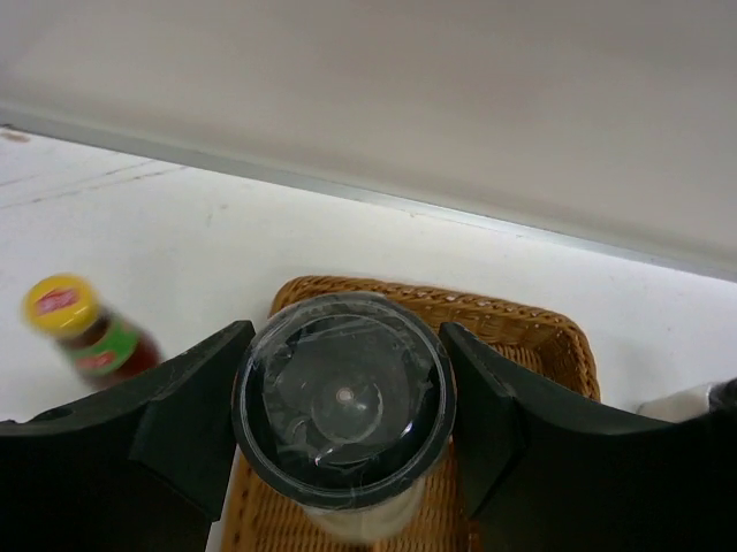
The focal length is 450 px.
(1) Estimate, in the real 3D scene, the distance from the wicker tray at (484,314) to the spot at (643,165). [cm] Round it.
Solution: Around 22 cm, point to point.
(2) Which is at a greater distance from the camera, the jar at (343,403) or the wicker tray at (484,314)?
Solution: The wicker tray is farther.
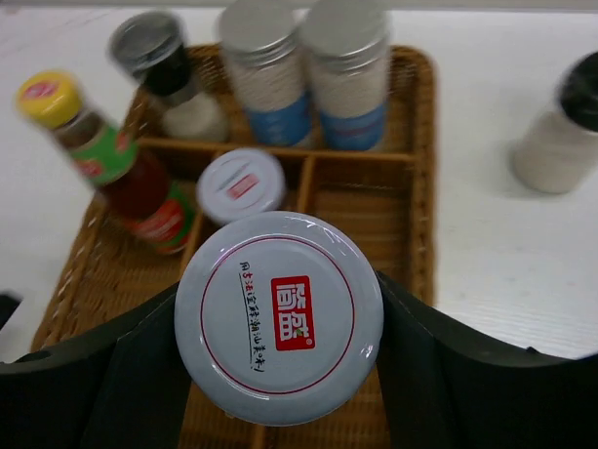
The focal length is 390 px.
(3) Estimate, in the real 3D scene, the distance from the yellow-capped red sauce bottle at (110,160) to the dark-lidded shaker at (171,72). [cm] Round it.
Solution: Around 10 cm, point to point.
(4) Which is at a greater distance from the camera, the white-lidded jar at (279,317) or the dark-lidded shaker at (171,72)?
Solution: The dark-lidded shaker is farther.
